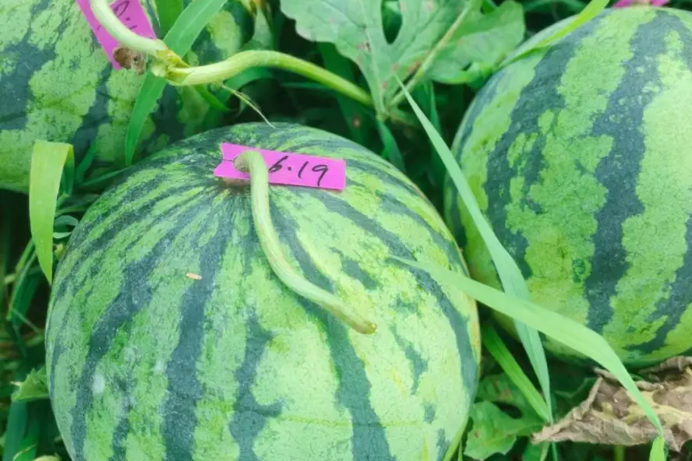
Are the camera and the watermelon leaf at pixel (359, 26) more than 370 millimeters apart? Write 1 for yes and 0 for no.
1
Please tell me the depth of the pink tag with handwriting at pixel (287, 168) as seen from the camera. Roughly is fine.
576 millimeters.
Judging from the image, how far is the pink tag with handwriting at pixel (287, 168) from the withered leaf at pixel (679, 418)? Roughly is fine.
258 millimeters.
